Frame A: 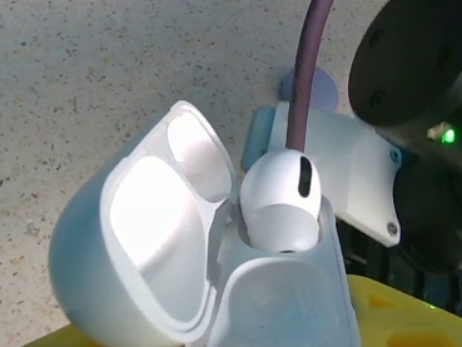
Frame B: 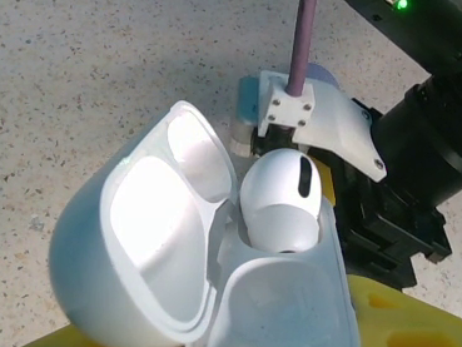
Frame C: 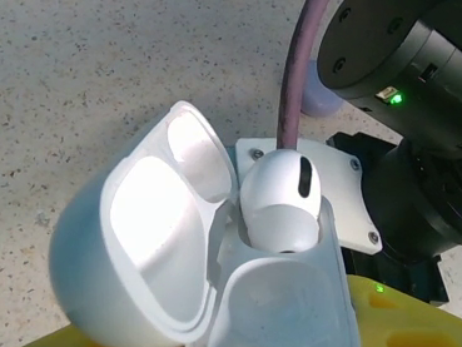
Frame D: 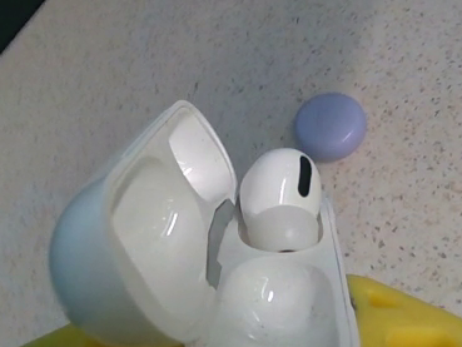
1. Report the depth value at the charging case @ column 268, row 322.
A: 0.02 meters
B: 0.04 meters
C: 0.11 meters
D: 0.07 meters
D
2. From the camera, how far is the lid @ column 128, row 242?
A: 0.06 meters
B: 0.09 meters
A
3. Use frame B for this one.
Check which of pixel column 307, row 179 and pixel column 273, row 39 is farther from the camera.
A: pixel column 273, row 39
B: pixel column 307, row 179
A
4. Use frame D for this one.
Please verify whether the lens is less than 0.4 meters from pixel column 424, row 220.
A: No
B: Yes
B
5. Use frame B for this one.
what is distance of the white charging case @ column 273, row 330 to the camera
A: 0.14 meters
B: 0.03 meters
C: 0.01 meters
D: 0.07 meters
D
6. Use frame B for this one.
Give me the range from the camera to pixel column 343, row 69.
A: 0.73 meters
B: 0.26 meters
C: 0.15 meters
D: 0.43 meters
D
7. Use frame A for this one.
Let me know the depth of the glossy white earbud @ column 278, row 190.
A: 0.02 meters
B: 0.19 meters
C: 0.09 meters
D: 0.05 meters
C
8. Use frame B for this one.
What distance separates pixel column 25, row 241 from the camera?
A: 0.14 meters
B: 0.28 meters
B
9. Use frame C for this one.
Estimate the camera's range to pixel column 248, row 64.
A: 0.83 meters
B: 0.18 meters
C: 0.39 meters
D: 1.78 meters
C
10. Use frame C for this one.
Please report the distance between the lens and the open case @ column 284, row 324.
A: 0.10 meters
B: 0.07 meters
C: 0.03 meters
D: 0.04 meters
B
